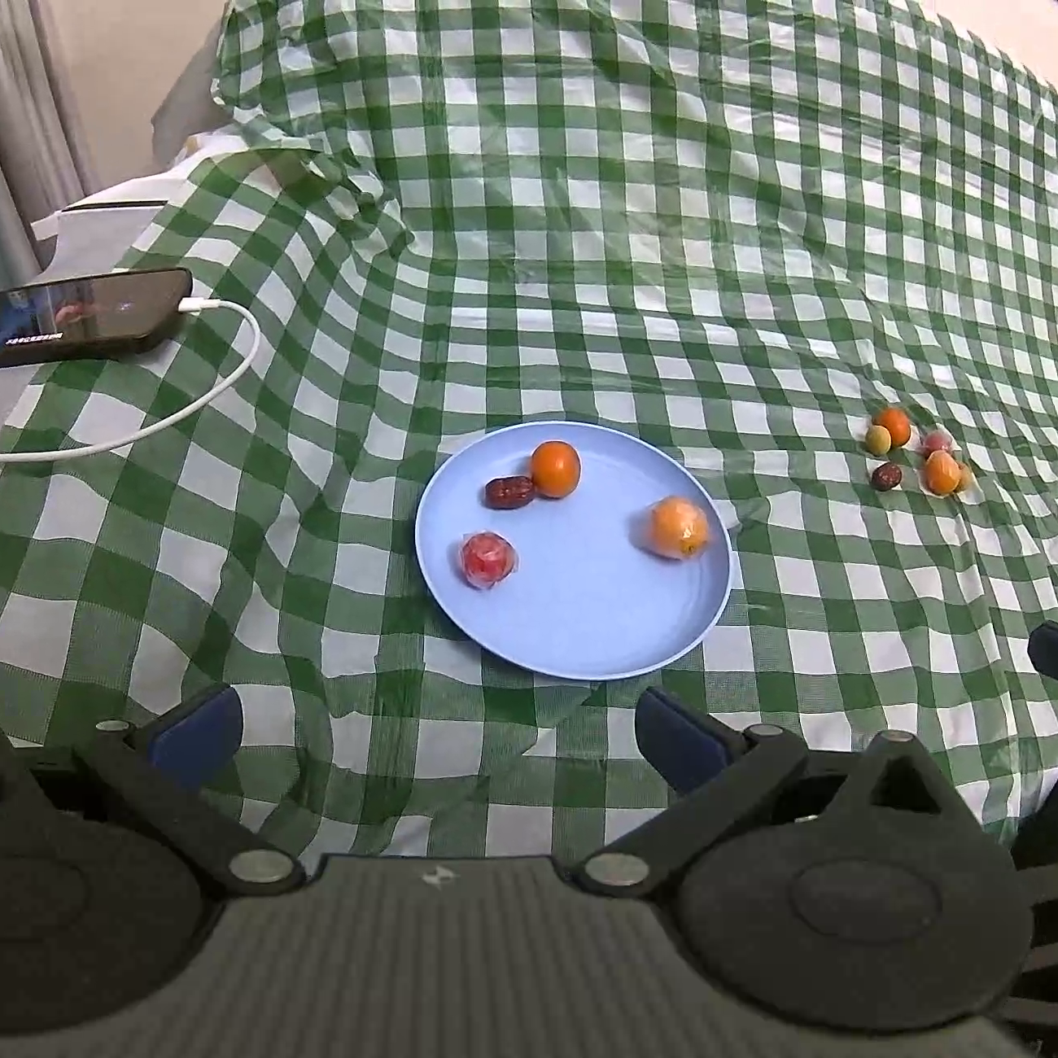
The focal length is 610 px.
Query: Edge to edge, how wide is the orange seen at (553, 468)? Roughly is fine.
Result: about 0.03 meters
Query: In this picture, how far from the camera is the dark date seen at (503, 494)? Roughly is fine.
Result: about 0.39 meters
